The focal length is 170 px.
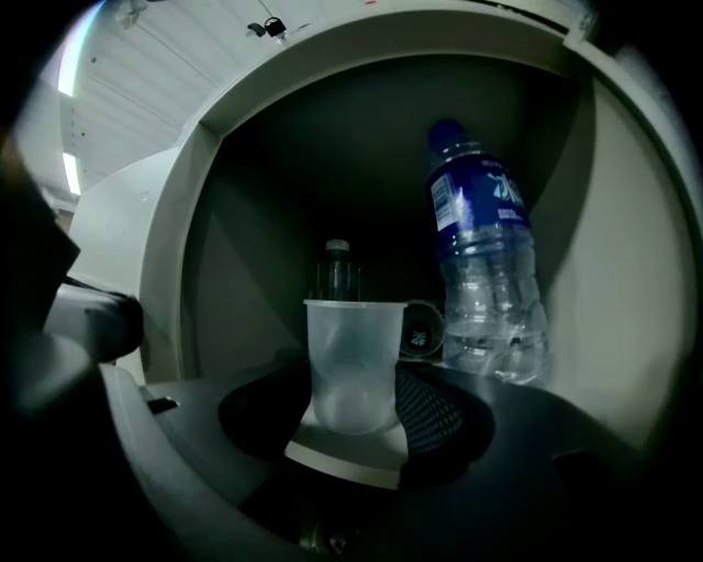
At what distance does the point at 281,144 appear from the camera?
0.443ft

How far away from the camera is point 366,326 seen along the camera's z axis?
79 millimetres

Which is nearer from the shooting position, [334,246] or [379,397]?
[379,397]

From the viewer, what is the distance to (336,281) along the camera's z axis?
0.249 metres

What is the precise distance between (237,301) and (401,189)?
0.235 m

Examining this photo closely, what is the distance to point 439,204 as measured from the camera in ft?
0.296

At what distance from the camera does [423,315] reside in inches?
8.84

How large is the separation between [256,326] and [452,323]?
0.184 meters

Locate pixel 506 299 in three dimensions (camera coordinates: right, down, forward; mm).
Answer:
(79, 10, 67)

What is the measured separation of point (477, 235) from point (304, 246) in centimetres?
22.4

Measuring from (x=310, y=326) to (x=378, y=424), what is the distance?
0.250 ft

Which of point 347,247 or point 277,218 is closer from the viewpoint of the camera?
point 277,218

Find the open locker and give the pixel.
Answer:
(181, 229)

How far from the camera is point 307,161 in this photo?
162 mm

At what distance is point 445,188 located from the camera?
8.4 centimetres

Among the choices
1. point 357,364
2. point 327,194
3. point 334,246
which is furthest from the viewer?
point 334,246

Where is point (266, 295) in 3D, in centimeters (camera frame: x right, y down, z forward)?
(-10.1, 1.9, 18.1)

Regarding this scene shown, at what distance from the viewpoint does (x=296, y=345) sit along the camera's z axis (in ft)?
0.741
